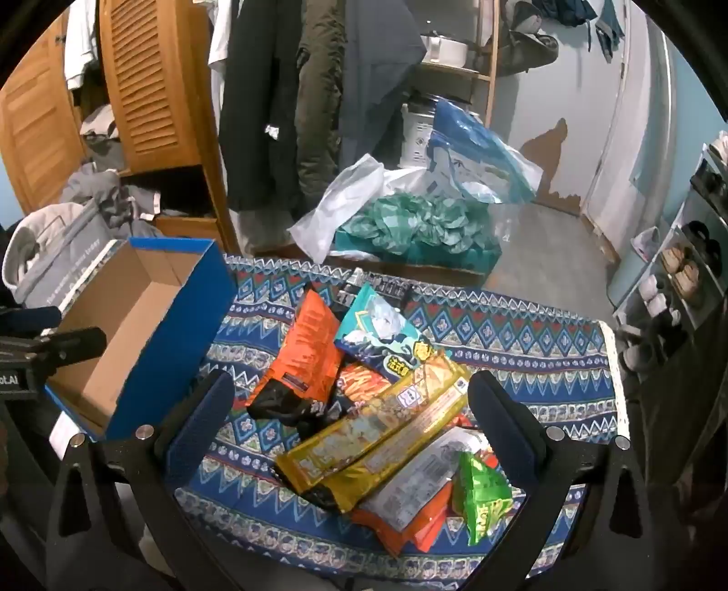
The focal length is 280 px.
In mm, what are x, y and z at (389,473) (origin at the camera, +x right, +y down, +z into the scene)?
(35, 169, 224)

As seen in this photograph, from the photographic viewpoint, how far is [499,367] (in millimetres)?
351

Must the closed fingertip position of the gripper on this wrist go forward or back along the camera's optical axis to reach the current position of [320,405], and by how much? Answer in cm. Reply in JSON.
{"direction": "forward", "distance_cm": 14.0}

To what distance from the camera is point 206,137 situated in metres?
0.650

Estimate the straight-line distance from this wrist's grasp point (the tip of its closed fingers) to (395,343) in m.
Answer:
0.194

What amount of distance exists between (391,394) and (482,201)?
0.343 meters

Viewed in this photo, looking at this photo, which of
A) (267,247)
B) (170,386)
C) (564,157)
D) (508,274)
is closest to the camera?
(170,386)

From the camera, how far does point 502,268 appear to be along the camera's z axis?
3.437 feet

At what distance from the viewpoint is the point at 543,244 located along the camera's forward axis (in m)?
1.151

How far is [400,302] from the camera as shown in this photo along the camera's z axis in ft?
1.231

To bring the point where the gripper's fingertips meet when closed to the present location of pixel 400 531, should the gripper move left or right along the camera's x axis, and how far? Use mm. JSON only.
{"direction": "right", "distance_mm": 37}

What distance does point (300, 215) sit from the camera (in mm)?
654

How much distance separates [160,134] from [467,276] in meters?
0.951

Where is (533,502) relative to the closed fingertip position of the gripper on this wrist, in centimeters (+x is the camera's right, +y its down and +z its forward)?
(4.4, 1.6, -8.5)

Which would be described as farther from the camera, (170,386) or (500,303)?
(500,303)

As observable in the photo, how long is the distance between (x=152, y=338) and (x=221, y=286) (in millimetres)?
157

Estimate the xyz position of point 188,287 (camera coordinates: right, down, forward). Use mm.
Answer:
(-201, -7, 303)

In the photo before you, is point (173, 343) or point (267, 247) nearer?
point (173, 343)

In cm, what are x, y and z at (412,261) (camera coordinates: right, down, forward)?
(12.0, -6.6, 55.5)

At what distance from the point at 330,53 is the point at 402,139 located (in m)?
0.313

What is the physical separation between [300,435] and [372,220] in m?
0.388

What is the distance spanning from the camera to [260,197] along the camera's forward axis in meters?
0.628

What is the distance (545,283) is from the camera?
98.1cm

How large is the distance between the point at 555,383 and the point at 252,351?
43.4 cm

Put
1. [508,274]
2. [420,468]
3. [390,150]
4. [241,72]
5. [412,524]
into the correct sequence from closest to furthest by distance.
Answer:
1. [412,524]
2. [420,468]
3. [241,72]
4. [390,150]
5. [508,274]

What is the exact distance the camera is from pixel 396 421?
0.831ft
